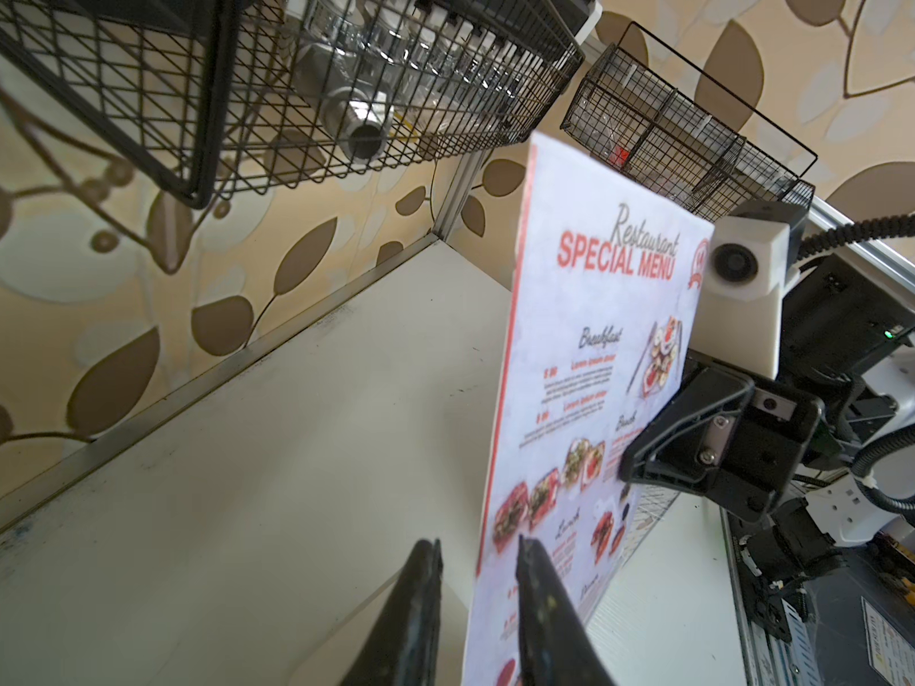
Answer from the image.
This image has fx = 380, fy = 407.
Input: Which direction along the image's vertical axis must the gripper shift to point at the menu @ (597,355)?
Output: up
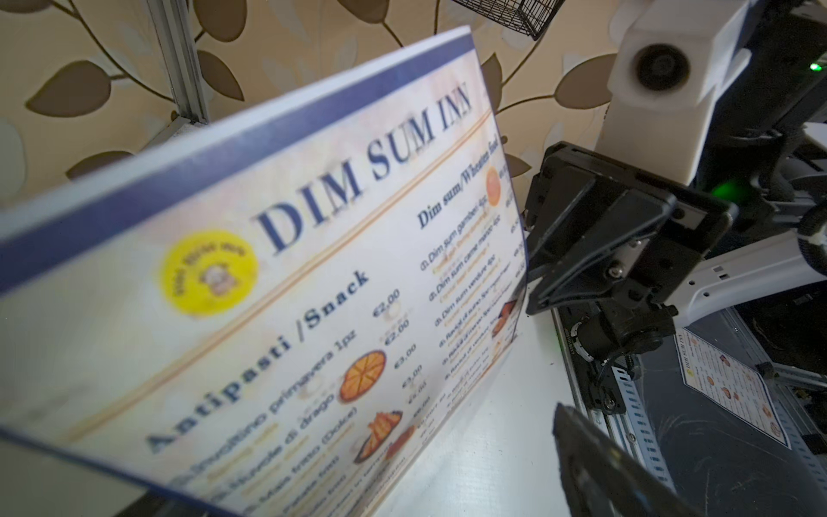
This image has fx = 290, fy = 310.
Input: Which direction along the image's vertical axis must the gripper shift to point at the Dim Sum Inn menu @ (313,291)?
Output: up
